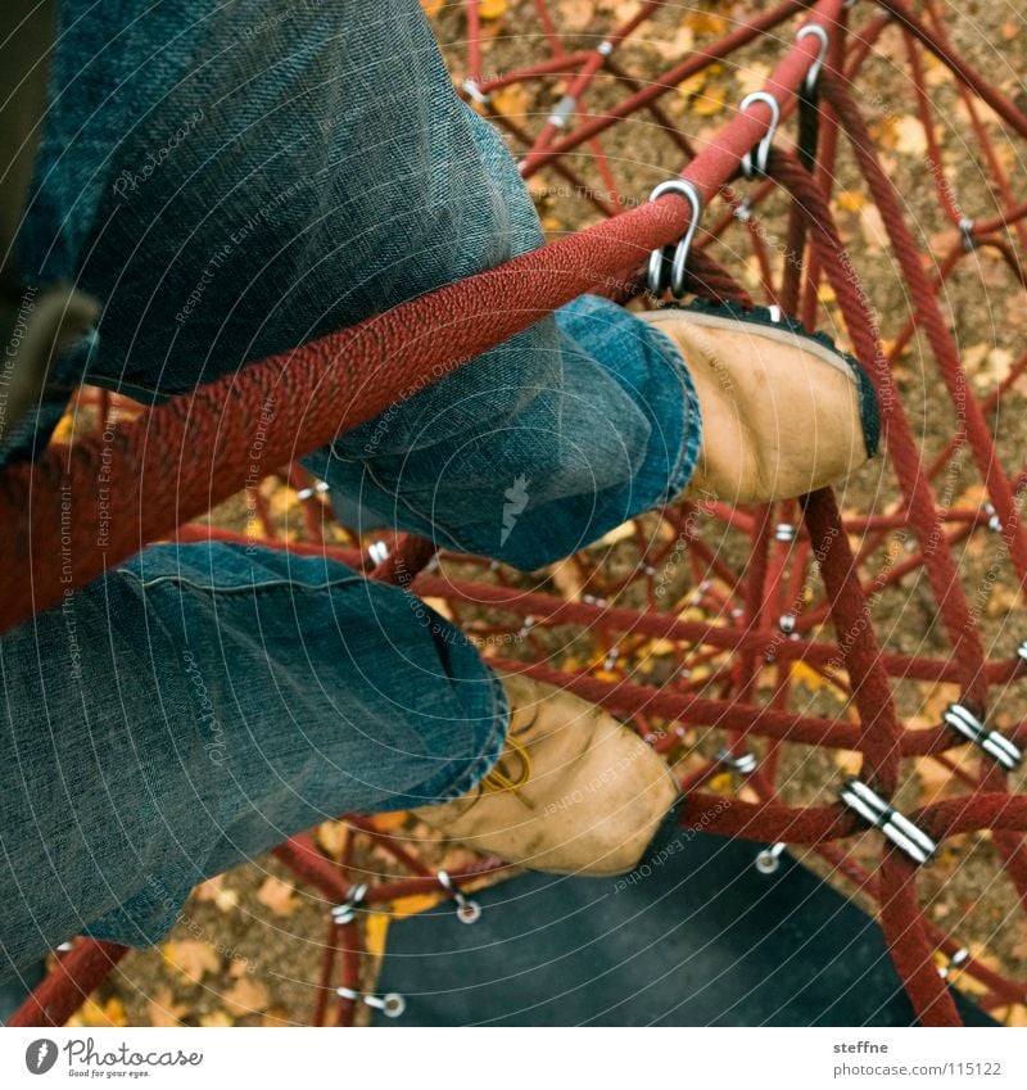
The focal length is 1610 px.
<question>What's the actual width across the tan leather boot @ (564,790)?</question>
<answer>It measures about 12.3 cm.</answer>
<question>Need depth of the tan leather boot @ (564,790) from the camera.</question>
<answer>Somewhere near 109.0 cm.</answer>
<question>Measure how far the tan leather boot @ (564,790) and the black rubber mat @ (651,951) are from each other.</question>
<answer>About 30.2 cm apart.</answer>
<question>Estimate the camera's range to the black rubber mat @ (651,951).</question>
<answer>The camera is 132.6 cm from the black rubber mat @ (651,951).</answer>
